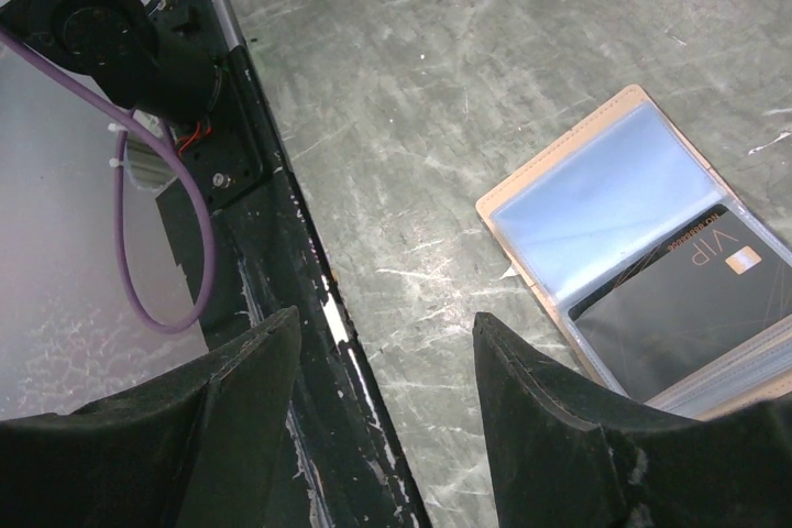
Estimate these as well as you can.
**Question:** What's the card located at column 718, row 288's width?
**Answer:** 5.3 cm.

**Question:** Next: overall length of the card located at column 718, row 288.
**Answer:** 8.5 cm.

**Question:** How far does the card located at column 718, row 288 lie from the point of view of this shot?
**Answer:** 20.8 cm.

